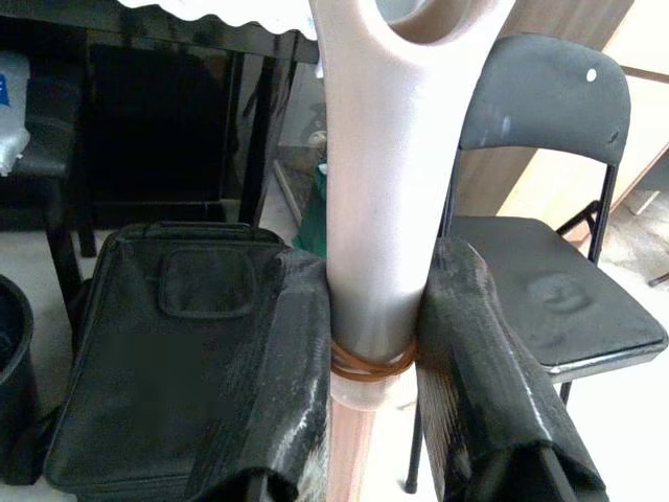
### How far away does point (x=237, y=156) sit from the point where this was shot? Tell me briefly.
Along the camera's viewing axis, point (x=237, y=156) is 106.5 cm out.

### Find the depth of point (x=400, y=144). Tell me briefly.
Point (x=400, y=144) is at a depth of 6.4 cm.

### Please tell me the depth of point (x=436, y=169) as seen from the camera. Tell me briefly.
The image puts point (x=436, y=169) at a depth of 6.9 cm.

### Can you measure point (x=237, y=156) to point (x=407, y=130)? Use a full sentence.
Taking depth into account, point (x=237, y=156) and point (x=407, y=130) are 105.8 cm apart.

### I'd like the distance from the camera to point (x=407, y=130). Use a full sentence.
From the viewpoint of this photo, point (x=407, y=130) is 6.3 cm away.

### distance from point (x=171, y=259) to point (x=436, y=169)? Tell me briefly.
Point (x=171, y=259) and point (x=436, y=169) sit about 79.9 cm from each other.

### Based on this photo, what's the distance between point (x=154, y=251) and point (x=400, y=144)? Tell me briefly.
distance from point (x=154, y=251) to point (x=400, y=144) is roughly 81.6 cm

